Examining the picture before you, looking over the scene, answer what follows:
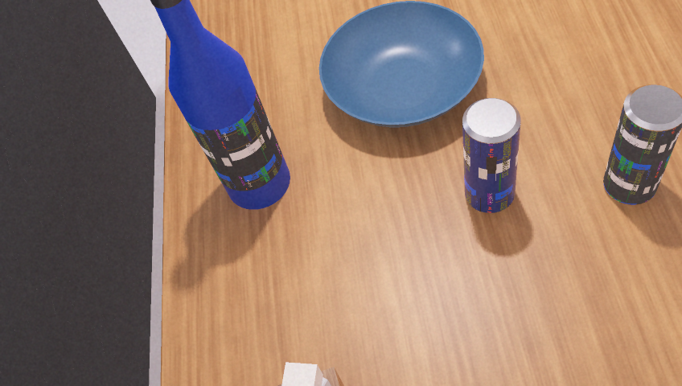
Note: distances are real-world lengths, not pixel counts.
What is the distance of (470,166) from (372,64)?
0.830 feet

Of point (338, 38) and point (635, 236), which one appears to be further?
point (338, 38)

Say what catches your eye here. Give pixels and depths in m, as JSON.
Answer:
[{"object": "can", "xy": [490, 153], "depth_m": 0.645}]

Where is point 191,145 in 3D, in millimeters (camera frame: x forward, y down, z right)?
(861, -59, -186)

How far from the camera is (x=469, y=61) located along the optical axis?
2.705 feet

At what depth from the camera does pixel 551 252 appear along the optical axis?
0.705 meters

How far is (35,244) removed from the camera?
1.039 m

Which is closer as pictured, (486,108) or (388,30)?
(486,108)

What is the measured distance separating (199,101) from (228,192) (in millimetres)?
172

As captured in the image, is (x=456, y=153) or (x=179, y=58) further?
(x=456, y=153)

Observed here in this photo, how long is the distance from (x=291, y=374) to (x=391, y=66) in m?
0.450

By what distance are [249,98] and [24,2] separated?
0.696 meters

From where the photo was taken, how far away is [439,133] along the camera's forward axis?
807mm

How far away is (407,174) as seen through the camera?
78.4cm

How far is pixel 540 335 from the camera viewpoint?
661 mm

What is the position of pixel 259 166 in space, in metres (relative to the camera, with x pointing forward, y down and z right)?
(0.733, -0.028, -0.086)

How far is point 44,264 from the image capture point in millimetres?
1052

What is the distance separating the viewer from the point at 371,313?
27.64 inches
